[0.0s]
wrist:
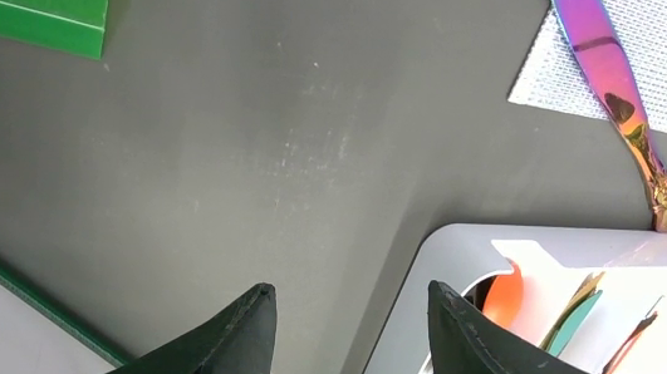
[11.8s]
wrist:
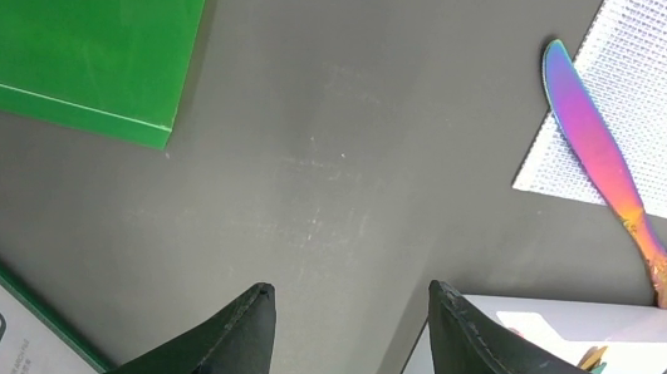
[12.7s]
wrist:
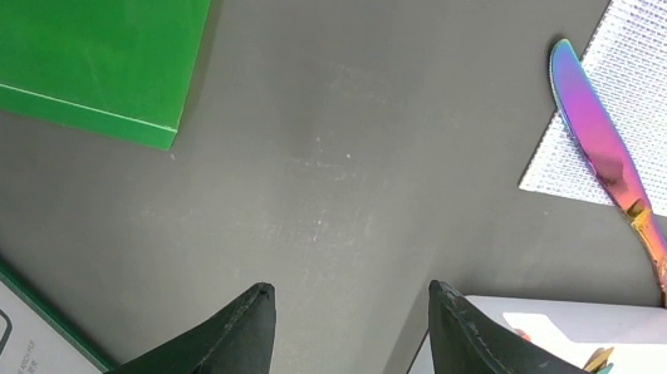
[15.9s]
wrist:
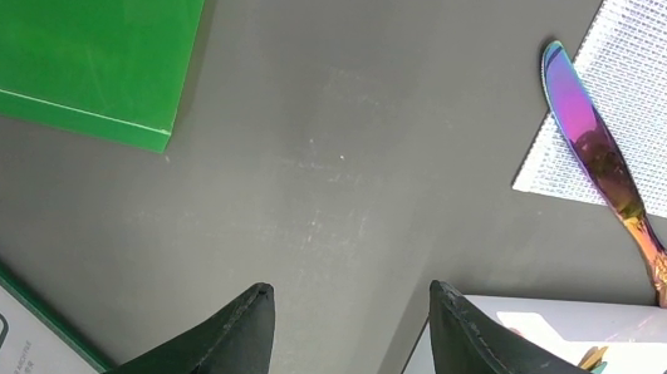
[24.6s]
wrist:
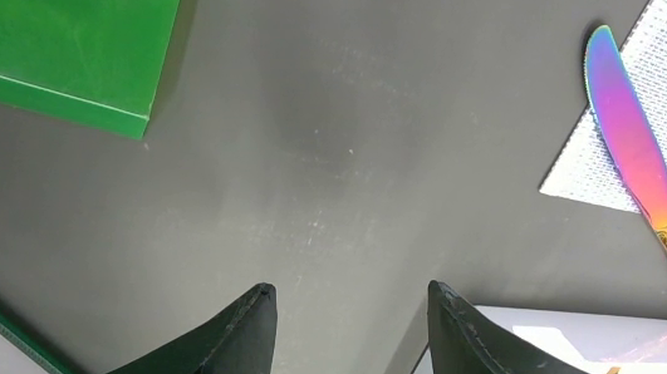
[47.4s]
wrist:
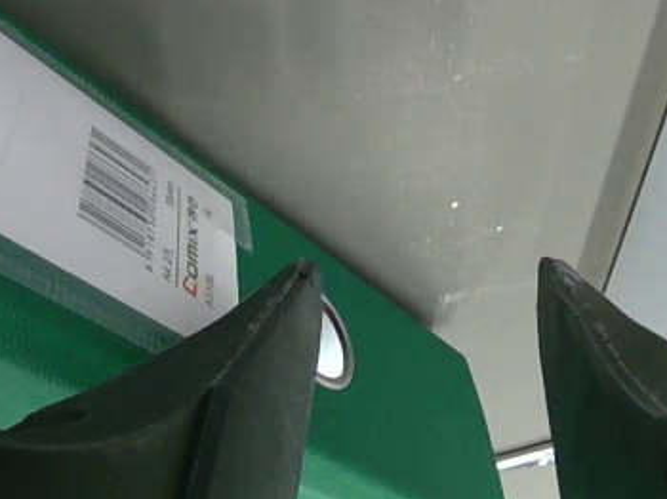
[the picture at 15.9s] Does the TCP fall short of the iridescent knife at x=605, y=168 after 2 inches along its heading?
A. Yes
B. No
A
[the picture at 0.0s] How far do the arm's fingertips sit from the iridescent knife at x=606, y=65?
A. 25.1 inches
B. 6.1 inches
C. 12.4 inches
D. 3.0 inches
B
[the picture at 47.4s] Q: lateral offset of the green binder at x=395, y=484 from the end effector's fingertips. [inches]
0.3 inches to the left
